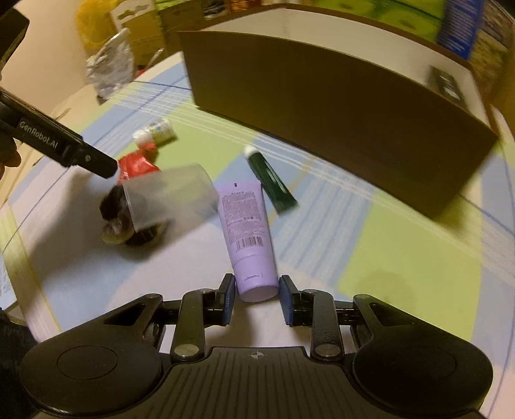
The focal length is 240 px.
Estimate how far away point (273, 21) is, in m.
0.31
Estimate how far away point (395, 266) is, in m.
0.18
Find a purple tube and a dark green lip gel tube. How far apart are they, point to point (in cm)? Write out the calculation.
Purple tube: at (242, 213), depth ≈ 16.7 cm
Dark green lip gel tube: at (283, 201), depth ≈ 21.2 cm
Offset across the image ≈ 3.6 cm
Depth offset = 21.2 − 16.7 = 4.5 cm
Total distance = √(offset across the image² + depth offset²) = √(3.6² + 4.5²) = 5.8 cm
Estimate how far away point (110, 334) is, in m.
0.06
